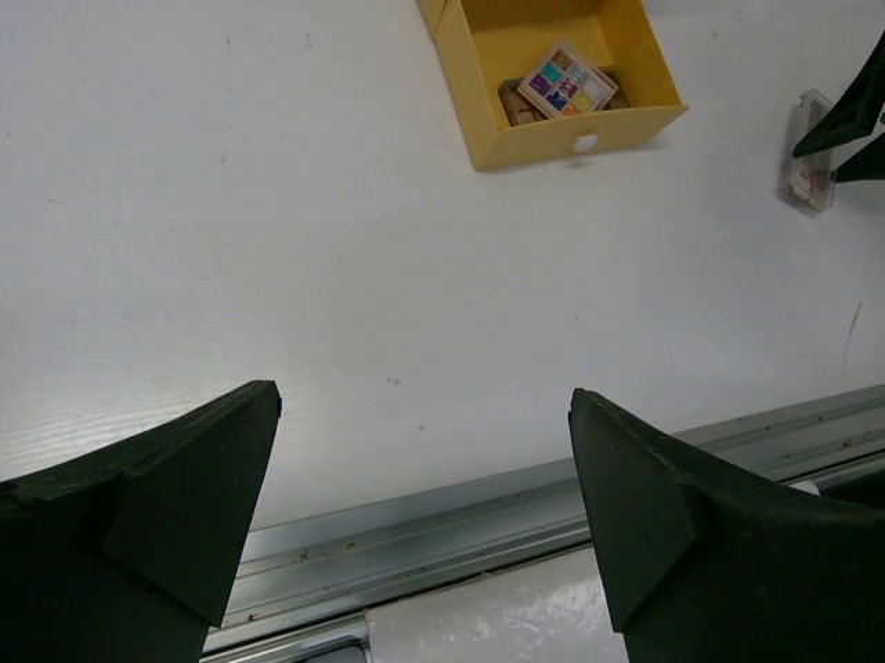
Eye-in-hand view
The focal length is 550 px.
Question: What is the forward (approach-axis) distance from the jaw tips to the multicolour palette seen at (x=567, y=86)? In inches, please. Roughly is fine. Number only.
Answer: 16

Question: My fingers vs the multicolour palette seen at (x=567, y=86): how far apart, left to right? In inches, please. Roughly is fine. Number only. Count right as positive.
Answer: 5

